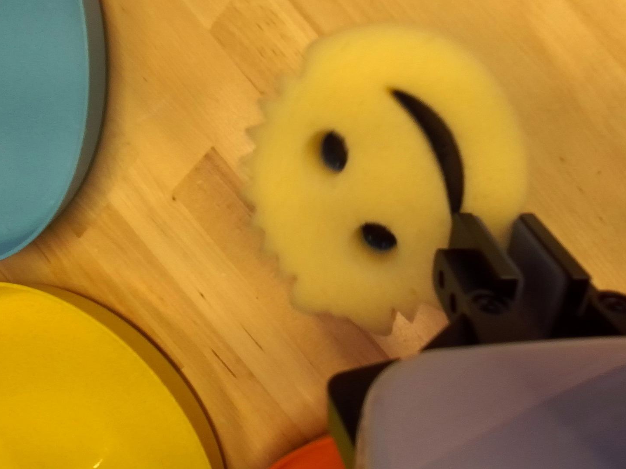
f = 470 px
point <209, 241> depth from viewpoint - 9 inches
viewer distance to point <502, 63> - 7 inches
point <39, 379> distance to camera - 12 inches
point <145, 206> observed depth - 10 inches
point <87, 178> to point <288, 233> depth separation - 3 inches
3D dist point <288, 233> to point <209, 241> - 3 inches
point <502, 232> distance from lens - 6 inches
